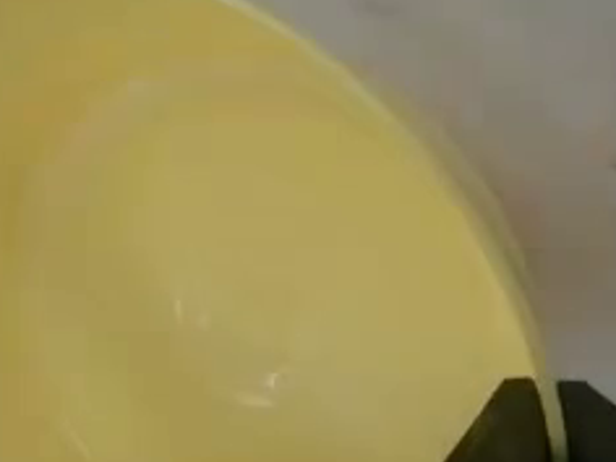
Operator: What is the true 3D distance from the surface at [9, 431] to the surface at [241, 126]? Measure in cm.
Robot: 6.6 cm
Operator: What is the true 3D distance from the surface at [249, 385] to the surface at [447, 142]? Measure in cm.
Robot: 5.7 cm
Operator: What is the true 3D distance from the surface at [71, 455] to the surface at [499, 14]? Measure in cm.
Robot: 10.9 cm
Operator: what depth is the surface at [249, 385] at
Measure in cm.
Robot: 14.9 cm
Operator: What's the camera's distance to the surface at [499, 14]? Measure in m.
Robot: 0.151 m
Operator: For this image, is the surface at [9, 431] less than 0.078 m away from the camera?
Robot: No
